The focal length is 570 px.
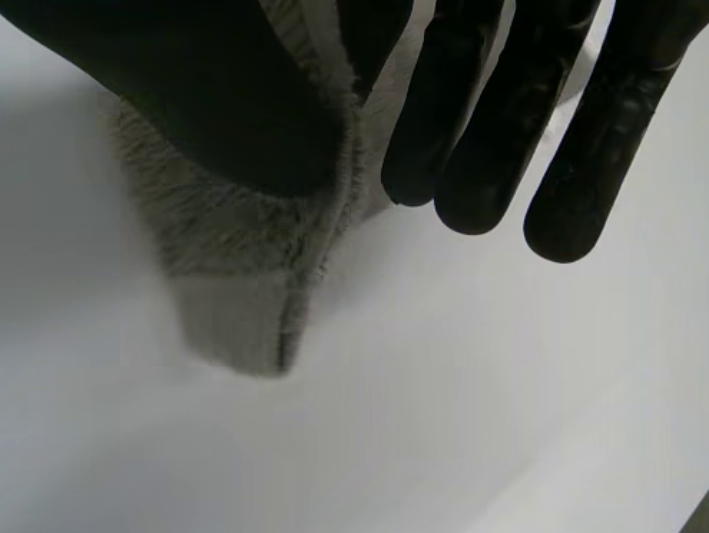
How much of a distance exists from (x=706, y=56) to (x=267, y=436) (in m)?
0.508

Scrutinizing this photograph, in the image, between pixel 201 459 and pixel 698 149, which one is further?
pixel 698 149

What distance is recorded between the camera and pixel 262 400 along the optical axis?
211 mm

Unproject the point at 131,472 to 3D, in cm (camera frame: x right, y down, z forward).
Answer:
(-7.2, 6.6, 18.8)

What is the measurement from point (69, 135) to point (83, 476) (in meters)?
0.105

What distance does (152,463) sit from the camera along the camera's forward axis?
19.1cm

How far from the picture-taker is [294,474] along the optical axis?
0.220m

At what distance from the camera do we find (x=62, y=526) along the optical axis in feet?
0.583

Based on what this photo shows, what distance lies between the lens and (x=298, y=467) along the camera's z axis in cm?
22.1

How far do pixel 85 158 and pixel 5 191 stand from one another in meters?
0.023

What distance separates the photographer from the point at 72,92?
0.174 m

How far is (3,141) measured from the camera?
6.57 inches

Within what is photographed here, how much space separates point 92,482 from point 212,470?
0.038 meters

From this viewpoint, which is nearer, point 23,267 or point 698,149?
point 23,267

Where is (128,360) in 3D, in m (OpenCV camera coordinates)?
(-0.072, 0.030, 0.186)

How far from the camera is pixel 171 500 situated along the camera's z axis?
19.5 cm

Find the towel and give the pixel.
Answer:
[239, 268]
